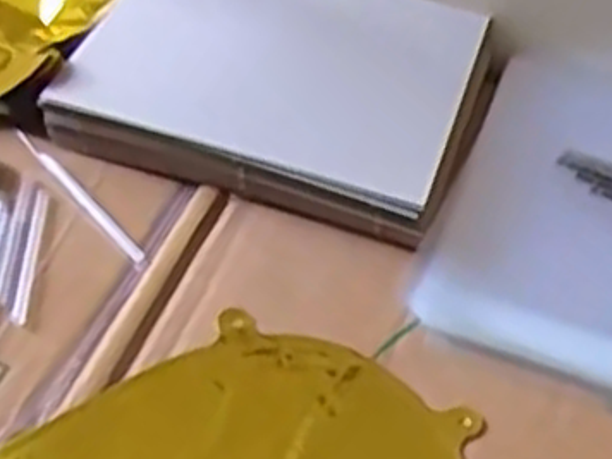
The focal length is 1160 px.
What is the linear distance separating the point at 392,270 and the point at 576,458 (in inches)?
4.81

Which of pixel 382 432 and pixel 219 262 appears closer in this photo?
pixel 382 432

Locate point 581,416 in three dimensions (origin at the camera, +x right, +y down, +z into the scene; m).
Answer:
(0.120, 0.081, 0.505)

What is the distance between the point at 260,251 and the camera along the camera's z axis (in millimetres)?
555

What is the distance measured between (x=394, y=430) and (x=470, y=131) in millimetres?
194

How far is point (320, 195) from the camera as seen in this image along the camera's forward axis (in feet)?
1.816

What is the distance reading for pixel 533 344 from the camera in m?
0.531

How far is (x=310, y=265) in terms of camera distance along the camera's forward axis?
55.1 cm

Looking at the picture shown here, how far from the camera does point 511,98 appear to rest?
2.098ft

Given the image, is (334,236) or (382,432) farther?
(334,236)

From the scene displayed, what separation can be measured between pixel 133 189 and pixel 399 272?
139mm

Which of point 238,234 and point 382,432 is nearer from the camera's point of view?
point 382,432

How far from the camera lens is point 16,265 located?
0.528 m

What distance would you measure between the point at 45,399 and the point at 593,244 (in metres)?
0.271

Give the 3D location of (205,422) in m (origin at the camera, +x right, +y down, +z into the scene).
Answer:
(-0.041, 0.078, 0.476)

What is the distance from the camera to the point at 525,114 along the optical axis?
2.071 ft

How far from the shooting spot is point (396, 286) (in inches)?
21.32

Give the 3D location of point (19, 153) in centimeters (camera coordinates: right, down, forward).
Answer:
(-14.1, -3.7, 57.7)

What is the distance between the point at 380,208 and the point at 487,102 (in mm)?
122

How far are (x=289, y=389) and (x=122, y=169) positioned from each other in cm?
15.8

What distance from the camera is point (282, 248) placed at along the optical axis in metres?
0.557
